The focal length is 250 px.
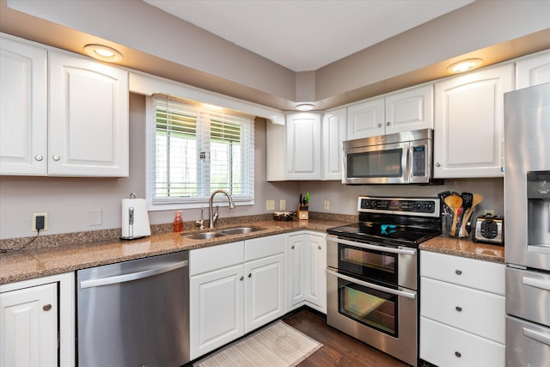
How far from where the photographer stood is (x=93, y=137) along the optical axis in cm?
166

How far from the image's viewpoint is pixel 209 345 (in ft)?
6.15

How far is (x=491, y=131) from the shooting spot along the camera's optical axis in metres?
1.76

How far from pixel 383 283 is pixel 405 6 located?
1.97 meters

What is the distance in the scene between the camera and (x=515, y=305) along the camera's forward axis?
1.42 metres

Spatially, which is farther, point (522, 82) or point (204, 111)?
point (204, 111)

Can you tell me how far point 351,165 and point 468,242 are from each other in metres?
1.13

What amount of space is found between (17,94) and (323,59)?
2244mm

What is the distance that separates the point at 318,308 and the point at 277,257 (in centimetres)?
69

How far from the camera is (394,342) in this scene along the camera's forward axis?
6.18 feet

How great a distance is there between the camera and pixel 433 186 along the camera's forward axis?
2.32 meters

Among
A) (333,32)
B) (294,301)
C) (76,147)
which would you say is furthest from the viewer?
(294,301)

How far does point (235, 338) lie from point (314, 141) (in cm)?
207

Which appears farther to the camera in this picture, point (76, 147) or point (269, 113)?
point (269, 113)

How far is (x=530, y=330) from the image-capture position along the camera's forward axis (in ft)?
4.45

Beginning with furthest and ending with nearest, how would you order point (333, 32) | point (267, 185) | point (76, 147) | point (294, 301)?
point (267, 185) > point (294, 301) > point (333, 32) > point (76, 147)

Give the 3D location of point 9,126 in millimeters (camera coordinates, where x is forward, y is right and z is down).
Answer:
(1391, -1464, -313)

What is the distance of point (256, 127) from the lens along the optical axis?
2984 millimetres

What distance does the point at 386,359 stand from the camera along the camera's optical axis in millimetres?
1904

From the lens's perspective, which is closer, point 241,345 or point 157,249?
point 157,249

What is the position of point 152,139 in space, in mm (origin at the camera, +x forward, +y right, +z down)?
(2168, -1054, -377)

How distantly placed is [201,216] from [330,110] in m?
1.78

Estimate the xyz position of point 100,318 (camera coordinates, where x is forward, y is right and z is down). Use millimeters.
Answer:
(1399, -972, 750)
